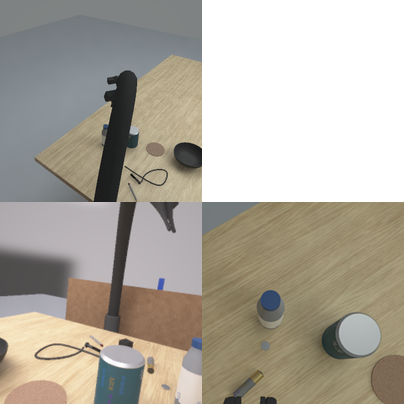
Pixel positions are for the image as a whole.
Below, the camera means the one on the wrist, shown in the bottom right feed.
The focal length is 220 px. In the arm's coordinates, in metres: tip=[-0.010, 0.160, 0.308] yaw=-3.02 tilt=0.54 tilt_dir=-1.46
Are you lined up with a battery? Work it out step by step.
Battery: at (248, 384)
Going straight down, the gripper lands at: (266, 373)
Gap right in the image ≈ -0.032 m
Gap up in the image ≈ -0.019 m
Image right, in the arm's axes = (cos(yaw), sin(yaw)) = (cos(-3.02), sin(-3.02)) = (-0.993, -0.121)
Image up, in the arm's axes = (-sin(yaw), cos(yaw)) = (0.121, -0.993)
Move = gap right × image right + gap up × image up = -0.032 × (-0.993, -0.121) + (-0.019) × (0.121, -0.993) = (0.029, 0.023) m
New position = tip + move = (-0.010, 0.160) + (0.029, 0.023) = (0.019, 0.183) m
Length of the move = √(0.029² + 0.023²) = 0.037 m
Lined up (within 0.02 m)? 0.037 ≥ 0.02, so no
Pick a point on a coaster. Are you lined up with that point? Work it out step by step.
Coaster: at (397, 381)
Going straight down, the gripper lands at: (266, 373)
Gap right in the image ≈ 0.261 m
Gap up in the image ≈ -0.013 m
Image right, in the arm's axes = (cos(yaw), sin(yaw)) = (cos(-3.02), sin(-3.02)) = (-0.993, -0.121)
Image up, in the arm's axes = (-sin(yaw), cos(yaw)) = (0.121, -0.993)
Move = gap right × image right + gap up × image up = 0.261 × (-0.993, -0.121) + (-0.013) × (0.121, -0.993) = (-0.261, -0.019) m
New position = tip + move = (-0.010, 0.160) + (-0.261, -0.019) = (-0.271, 0.141) m
Length of the move = √((-0.261)² + (-0.019)²) = 0.262 m
Lined up (within 0.02 m)? 0.262 ≥ 0.02, so no
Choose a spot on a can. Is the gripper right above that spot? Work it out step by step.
Can: at (352, 337)
Going straight down, the gripper lands at: (266, 373)
Gap right in the image ≈ 0.137 m
Gap up in the image ≈ 0.061 m
Image right, in the arm's axes = (cos(yaw), sin(yaw)) = (cos(-3.02), sin(-3.02)) = (-0.993, -0.121)
Image up, in the arm's axes = (-sin(yaw), cos(yaw)) = (0.121, -0.993)
Move = gap right × image right + gap up × image up = 0.137 × (-0.993, -0.121) + 0.061 × (0.121, -0.993) = (-0.129, -0.077) m
New position = tip + move = (-0.010, 0.160) + (-0.129, -0.077) = (-0.139, 0.083) m
Length of the move = √((-0.129)² + (-0.077)²) = 0.150 m
Lined up (within 0.02 m)? 0.150 ≥ 0.02, so no
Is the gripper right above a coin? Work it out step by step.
Coin: at (265, 345)
Going straight down, the gripper lands at: (266, 373)
Gap right in the image ≈ -0.001 m
Gap up in the image ≈ 0.055 m
Image right, in the arm's axes = (cos(yaw), sin(yaw)) = (cos(-3.02), sin(-3.02)) = (-0.993, -0.121)
Image up, in the arm's axes = (-sin(yaw), cos(yaw)) = (0.121, -0.993)
Move = gap right × image right + gap up × image up = -0.001 × (-0.993, -0.121) + 0.055 × (0.121, -0.993) = (0.008, -0.054) m
New position = tip + move = (-0.010, 0.160) + (0.008, -0.054) = (-0.002, 0.106) m
Length of the move = √(0.008² + (-0.054)²) = 0.055 m
Lined up (within 0.02 m)? 0.055 ≥ 0.02, so no
